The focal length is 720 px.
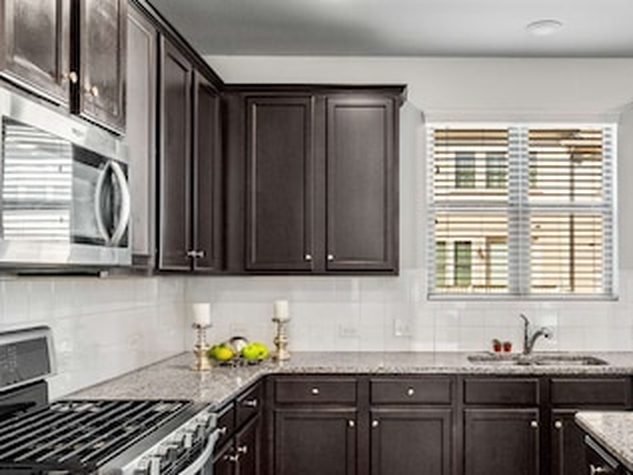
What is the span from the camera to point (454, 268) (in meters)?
4.48

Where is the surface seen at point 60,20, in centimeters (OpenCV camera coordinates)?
(-68, -58, 206)

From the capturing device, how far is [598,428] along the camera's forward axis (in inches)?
83.6

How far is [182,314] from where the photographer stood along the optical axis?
14.9 ft

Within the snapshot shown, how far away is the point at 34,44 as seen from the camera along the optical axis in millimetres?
1902

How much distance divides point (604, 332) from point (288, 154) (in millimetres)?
2203

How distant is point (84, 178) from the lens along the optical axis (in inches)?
84.2

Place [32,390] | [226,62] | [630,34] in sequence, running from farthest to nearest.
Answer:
1. [226,62]
2. [630,34]
3. [32,390]

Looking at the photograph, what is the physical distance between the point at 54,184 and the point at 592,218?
3.42m

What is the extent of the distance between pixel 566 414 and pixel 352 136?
1.93 metres

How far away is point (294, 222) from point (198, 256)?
67 centimetres

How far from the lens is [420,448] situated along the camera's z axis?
12.3 ft

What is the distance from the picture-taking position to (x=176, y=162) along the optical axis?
342 cm

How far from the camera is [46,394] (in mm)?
2656

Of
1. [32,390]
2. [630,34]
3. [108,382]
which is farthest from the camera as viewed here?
[630,34]

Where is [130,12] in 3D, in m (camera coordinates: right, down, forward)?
(-0.69, -0.85, 2.88)

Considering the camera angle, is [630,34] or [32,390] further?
[630,34]

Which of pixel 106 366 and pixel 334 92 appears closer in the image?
pixel 106 366

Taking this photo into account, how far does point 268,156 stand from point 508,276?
5.39 feet

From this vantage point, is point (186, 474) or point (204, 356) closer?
point (186, 474)

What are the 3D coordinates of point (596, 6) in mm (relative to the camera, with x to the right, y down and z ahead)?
(1417, -1168, 3570)

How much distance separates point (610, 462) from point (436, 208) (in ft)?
8.60

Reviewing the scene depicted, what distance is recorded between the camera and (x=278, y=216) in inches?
165
